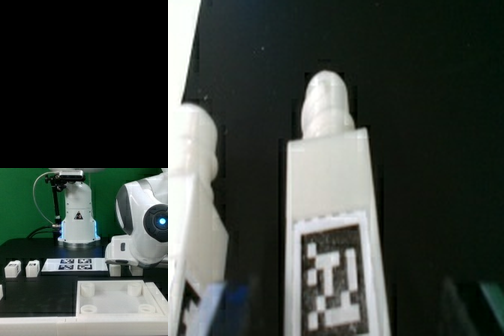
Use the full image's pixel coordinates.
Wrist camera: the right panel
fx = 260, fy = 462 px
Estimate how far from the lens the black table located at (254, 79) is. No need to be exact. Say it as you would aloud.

Fifteen centimetres

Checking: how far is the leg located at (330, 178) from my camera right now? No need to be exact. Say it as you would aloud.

Nine centimetres

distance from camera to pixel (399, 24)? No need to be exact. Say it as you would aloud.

Sixteen centimetres

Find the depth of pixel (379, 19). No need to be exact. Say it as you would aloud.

Sixteen centimetres

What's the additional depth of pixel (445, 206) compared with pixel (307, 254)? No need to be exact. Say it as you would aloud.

Four centimetres

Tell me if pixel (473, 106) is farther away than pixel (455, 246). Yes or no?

Yes

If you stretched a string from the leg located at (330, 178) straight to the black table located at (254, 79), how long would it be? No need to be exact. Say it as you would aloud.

Eight centimetres

